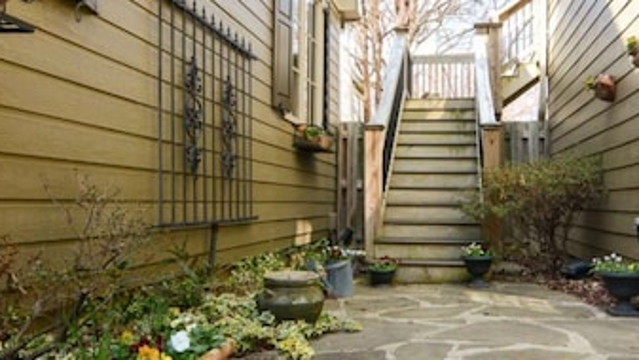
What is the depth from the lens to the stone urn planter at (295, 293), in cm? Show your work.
Edge pixels: (257, 296), (326, 296)
Real span across the line of sight ≈ 37.6 cm
Span in pixels = 326 − 257 = 69 px
Focal length ≈ 580 px
Distance = focal length × real span / span in pixels = 580 × 37.6 / 69 = 316.1 cm
